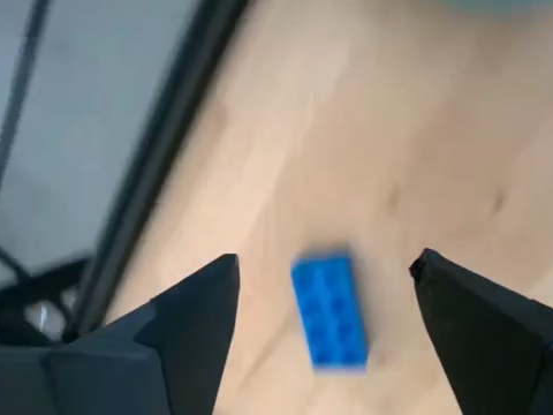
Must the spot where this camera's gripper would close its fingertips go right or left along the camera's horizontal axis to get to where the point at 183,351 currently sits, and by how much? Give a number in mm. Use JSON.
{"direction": "left", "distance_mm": 32}

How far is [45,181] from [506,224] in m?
1.41

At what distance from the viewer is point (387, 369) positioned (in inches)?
8.45

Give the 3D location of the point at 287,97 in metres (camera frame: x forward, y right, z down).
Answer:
(0.206, 0.006, -0.061)

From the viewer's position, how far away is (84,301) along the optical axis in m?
0.27

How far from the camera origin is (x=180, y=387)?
68 millimetres

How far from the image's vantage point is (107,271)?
10.03 inches

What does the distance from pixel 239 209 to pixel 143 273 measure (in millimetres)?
92

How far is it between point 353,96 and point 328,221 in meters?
0.07

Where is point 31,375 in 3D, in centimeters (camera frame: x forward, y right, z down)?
(3.6, -2.3, 1.6)

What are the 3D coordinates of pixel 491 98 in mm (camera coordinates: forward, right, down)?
(171, 102, -52)

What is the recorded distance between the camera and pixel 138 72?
1.04m

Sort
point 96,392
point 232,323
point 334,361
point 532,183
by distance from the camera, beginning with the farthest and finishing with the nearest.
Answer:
point 334,361, point 532,183, point 232,323, point 96,392

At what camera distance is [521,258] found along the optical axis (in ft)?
0.59

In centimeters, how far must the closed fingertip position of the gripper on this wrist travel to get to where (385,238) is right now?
10.3

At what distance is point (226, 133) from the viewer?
0.731 feet

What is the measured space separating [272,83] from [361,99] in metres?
0.05

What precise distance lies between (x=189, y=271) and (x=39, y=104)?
124.6cm

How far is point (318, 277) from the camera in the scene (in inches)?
8.28

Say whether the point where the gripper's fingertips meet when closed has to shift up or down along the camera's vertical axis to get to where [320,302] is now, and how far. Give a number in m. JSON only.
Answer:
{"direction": "down", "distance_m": 0.033}

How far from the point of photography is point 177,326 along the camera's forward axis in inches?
2.64

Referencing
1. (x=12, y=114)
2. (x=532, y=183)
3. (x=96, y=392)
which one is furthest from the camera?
(x=12, y=114)

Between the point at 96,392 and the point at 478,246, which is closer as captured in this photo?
the point at 96,392

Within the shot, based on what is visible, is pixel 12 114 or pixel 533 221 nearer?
pixel 533 221

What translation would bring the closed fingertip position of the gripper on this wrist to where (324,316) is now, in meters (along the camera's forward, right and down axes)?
(0.100, 0.012, 0.041)

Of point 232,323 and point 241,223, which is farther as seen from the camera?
point 241,223

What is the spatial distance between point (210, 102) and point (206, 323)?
0.555 feet
